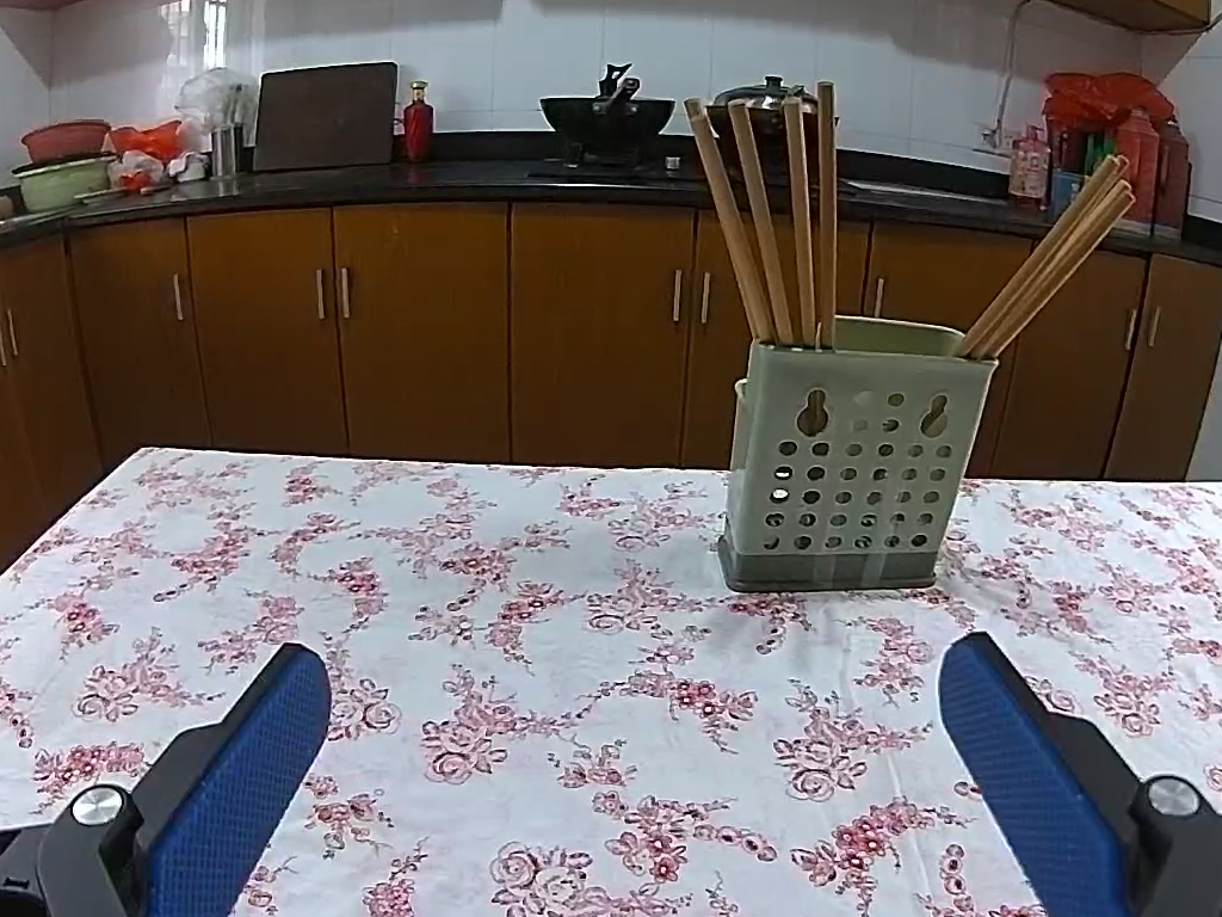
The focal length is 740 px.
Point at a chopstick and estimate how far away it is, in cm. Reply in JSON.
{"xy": [695, 108], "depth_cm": 27.2}
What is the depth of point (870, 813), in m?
0.256
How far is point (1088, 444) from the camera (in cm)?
168.3
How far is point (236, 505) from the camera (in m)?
0.444
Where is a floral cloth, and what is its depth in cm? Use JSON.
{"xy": [635, 884], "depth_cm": 22.5}
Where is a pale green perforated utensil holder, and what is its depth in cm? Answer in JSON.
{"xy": [853, 442], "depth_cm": 36.8}
